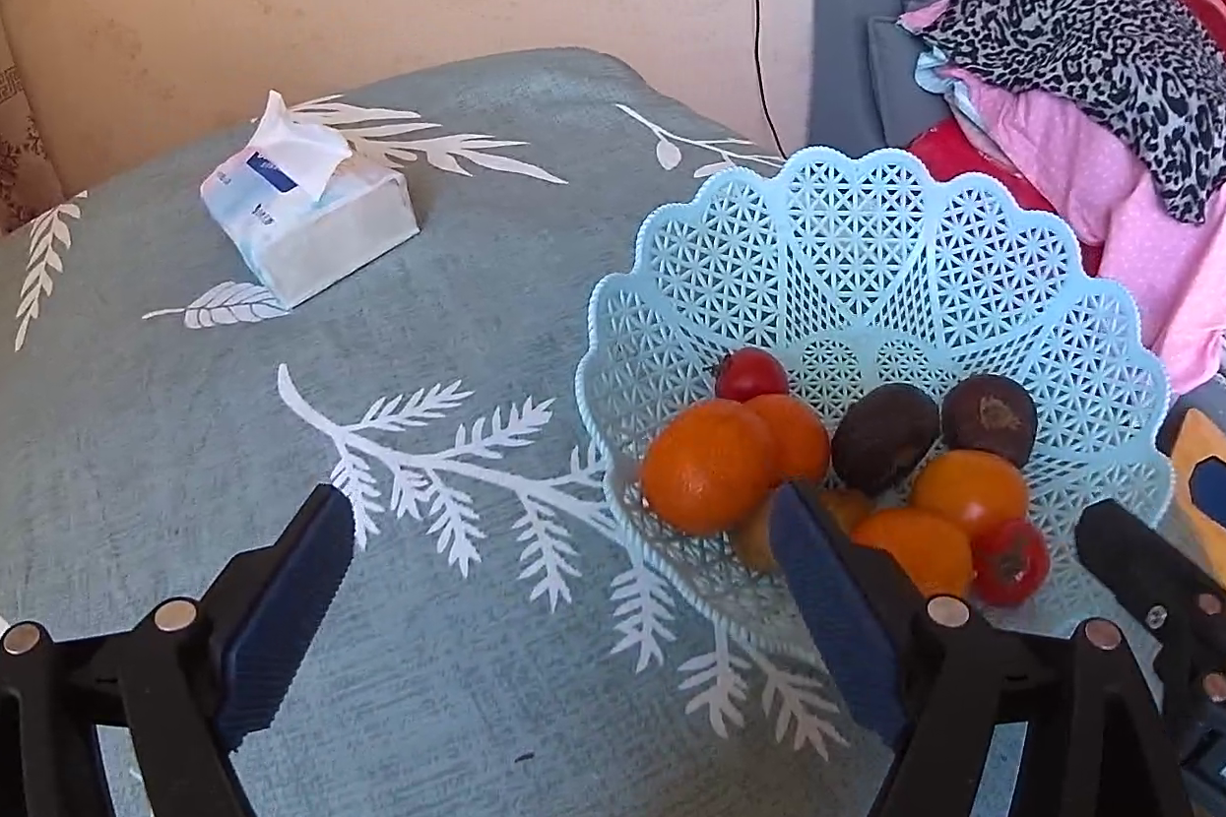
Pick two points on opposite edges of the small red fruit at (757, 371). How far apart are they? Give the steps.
Physical size ~ 2.5 cm
Edges: (714, 380), (782, 367)
Size in the image = sqrt((782 - 714)**2 + (380 - 367)**2) = 69 px
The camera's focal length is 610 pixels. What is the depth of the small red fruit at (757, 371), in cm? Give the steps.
Depth = focal length * physical size / size in the image = 610 * 2.5 / 69 = 22.1 cm
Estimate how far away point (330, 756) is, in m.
0.142
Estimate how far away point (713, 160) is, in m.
0.370
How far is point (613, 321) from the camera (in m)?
0.210
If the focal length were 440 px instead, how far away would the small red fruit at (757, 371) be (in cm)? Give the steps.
Depth = focal length * physical size / size in the image = 440 * 2.5 / 69 = 15.9 cm
